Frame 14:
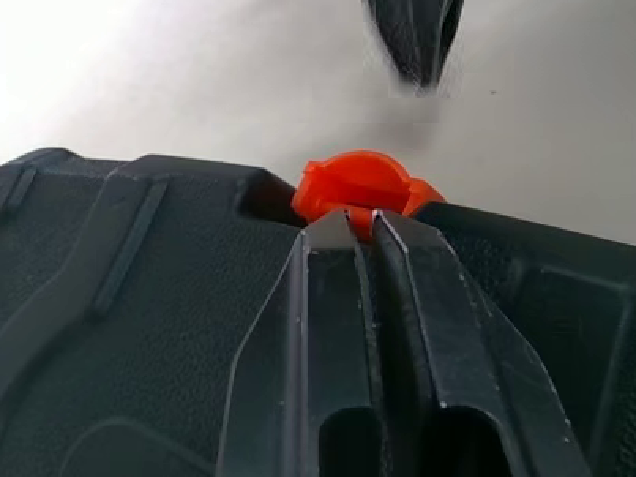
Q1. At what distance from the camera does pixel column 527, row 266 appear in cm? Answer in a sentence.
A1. The distance between the lens and pixel column 527, row 266 is 9.9 cm.

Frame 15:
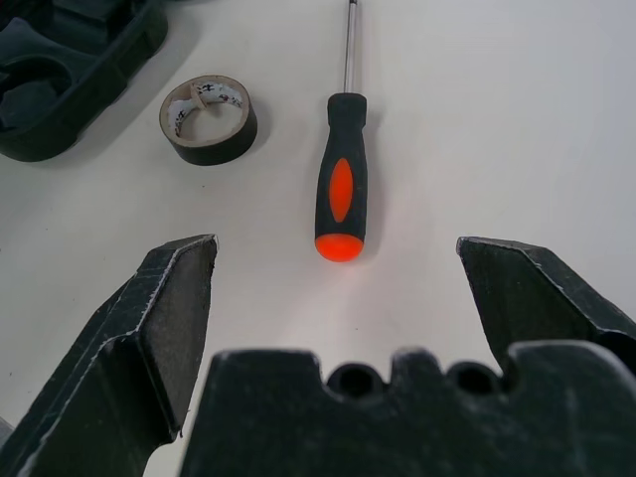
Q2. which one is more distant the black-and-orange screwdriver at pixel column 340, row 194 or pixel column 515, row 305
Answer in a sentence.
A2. Comparing the black-and-orange screwdriver at pixel column 340, row 194 with pixel column 515, row 305, the object at greater depth is the black-and-orange screwdriver at pixel column 340, row 194.

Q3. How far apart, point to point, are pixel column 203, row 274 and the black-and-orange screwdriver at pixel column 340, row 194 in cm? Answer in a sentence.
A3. Measured point to point, pixel column 203, row 274 and the black-and-orange screwdriver at pixel column 340, row 194 are 10.9 cm apart.

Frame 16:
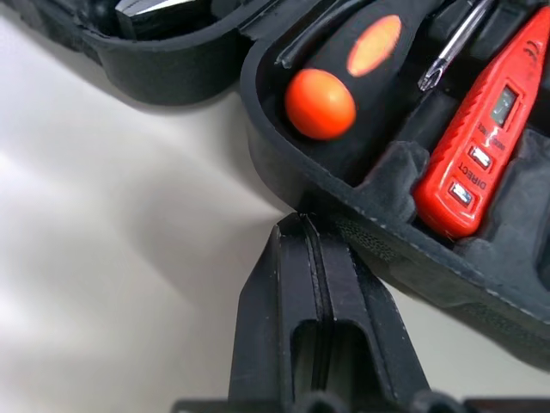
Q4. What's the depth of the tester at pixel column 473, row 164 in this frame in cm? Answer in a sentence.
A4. The depth at the tester at pixel column 473, row 164 is 9.5 cm.

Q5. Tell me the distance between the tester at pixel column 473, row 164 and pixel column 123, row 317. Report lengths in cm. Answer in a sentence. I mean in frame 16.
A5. The estimated distance from pixel column 123, row 317 to the tester at pixel column 473, row 164 is 10.4 cm.

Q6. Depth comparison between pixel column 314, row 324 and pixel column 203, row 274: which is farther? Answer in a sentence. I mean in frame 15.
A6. Comparing pixel column 314, row 324 with pixel column 203, row 274, the object at greater depth is pixel column 314, row 324.

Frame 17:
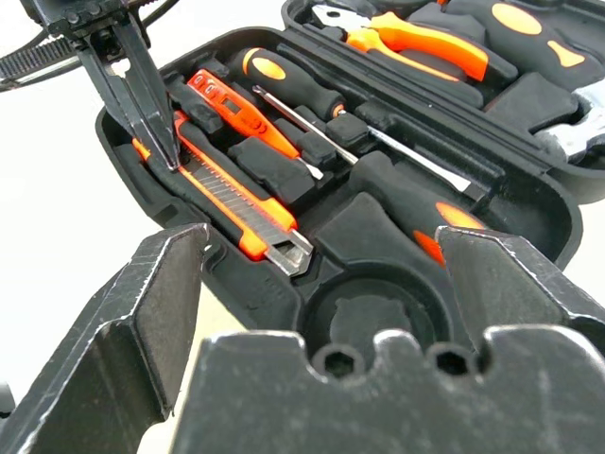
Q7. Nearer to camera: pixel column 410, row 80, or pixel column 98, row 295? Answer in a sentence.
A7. When pixel column 410, row 80 and pixel column 98, row 295 are compared by distance to the camera, the closer is pixel column 98, row 295.

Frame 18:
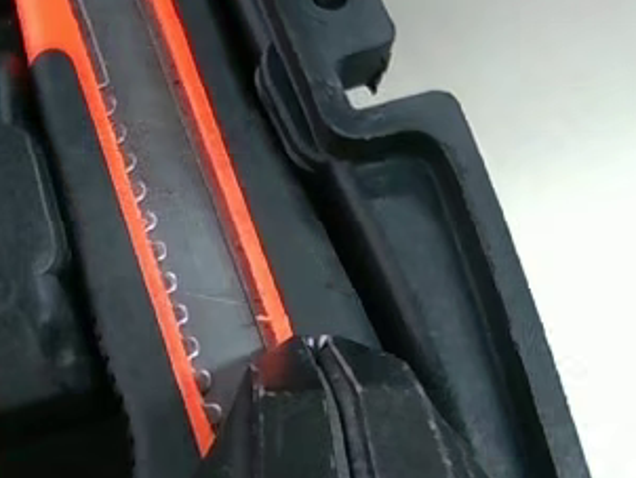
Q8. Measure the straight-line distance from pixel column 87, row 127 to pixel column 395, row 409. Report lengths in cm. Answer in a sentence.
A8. A string stretched from pixel column 87, row 127 to pixel column 395, row 409 would measure 6.2 cm.

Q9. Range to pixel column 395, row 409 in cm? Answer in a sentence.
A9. The z-distance from the camera to pixel column 395, row 409 is 8.2 cm.

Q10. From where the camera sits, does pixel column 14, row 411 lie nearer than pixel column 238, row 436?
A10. nope

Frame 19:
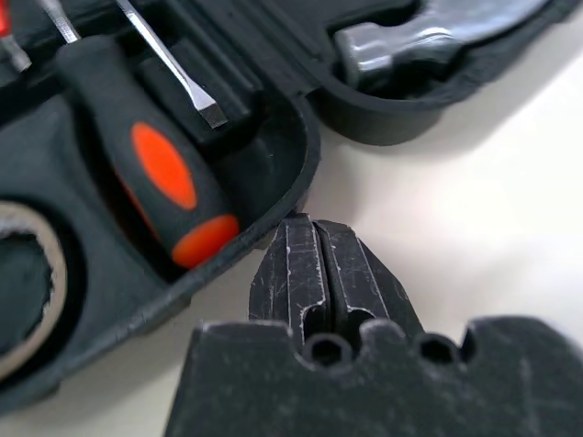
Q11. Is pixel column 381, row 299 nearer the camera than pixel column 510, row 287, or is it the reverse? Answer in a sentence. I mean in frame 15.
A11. Looking at pixel column 381, row 299 and pixel column 510, row 287, the camera sits closer to pixel column 510, row 287.

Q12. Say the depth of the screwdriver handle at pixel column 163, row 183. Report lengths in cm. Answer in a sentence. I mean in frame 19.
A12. The distance from the camera to the screwdriver handle at pixel column 163, row 183 comes out to 10.5 cm.

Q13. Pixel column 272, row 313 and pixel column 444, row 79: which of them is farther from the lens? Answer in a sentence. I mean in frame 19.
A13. Comparing pixel column 272, row 313 with pixel column 444, row 79, the object at greater depth is pixel column 444, row 79.

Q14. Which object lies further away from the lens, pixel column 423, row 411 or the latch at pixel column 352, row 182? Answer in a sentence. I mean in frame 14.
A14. Given pixel column 423, row 411 and the latch at pixel column 352, row 182, the farther one from the lens is the latch at pixel column 352, row 182.

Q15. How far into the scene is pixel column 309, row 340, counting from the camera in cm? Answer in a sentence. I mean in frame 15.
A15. The distance between the lens and pixel column 309, row 340 is 18.1 cm.

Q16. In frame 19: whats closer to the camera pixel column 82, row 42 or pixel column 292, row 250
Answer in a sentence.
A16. Of pixel column 82, row 42 and pixel column 292, row 250, the lower depth value goes to pixel column 292, row 250.

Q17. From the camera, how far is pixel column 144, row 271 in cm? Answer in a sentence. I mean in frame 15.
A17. Seen from the camera, pixel column 144, row 271 lies at a depth of 7.2 cm.

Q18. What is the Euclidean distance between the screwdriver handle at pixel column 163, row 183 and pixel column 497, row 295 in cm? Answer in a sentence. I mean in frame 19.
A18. distance from the screwdriver handle at pixel column 163, row 183 to pixel column 497, row 295 is roughly 11.2 cm

